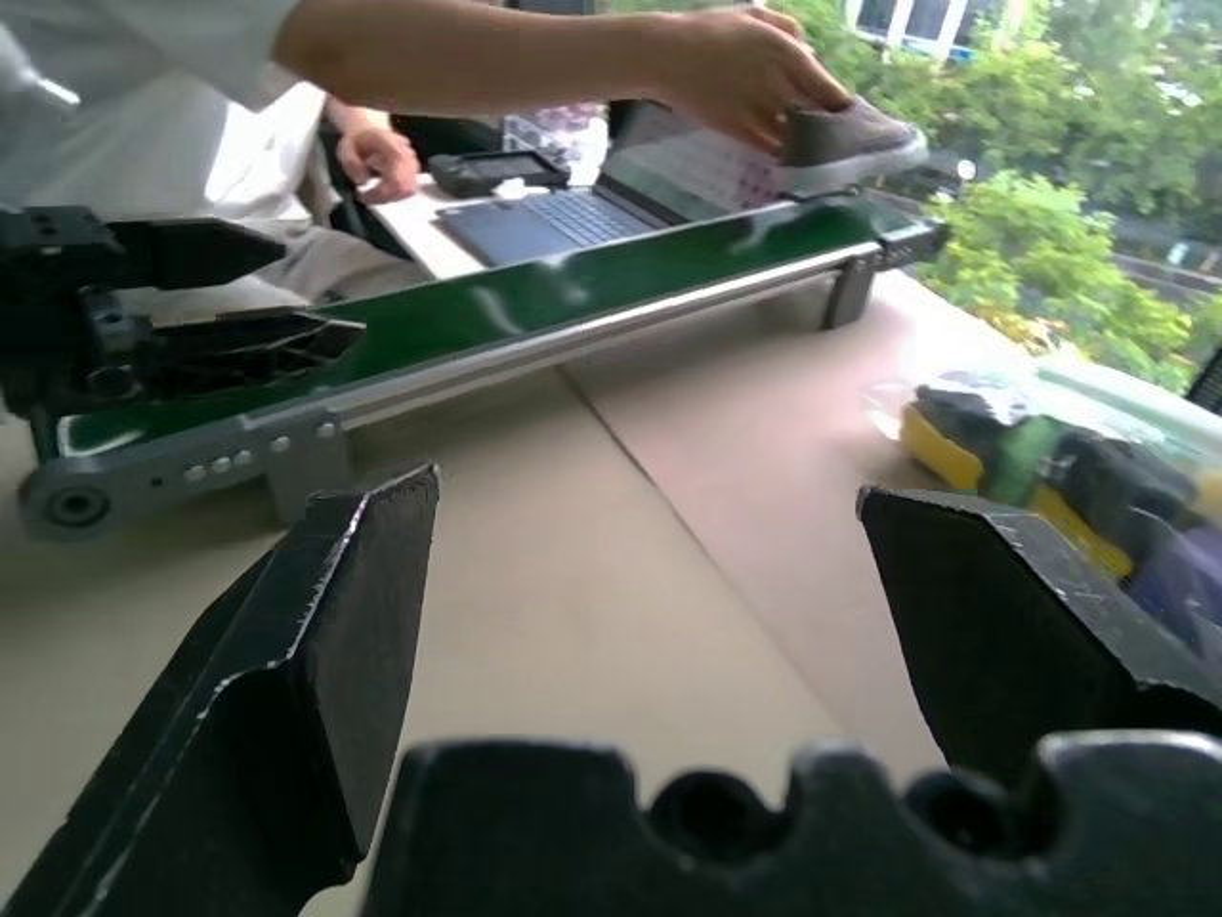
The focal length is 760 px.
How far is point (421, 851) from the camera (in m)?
0.045
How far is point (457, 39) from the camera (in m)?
0.465
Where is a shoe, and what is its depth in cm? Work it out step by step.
Location: (833, 151)
Edges: (845, 110), (859, 183)
Apparent size = √((859 - 845)² + (183 - 110)²) = 74 px
Actual size ≈ 4.6 cm
Depth = focal length · actual size / apparent size = 760 · 4.6 / 74 = 47.2 cm
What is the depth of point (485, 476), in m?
0.429
